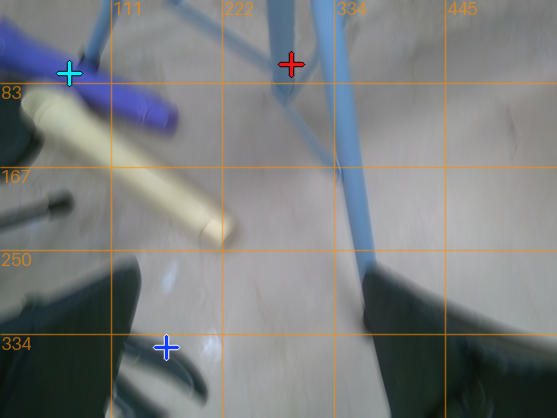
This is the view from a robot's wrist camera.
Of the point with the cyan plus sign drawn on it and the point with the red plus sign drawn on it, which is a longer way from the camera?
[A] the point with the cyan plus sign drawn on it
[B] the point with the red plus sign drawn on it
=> A
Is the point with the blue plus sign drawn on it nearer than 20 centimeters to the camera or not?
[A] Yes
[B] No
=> B
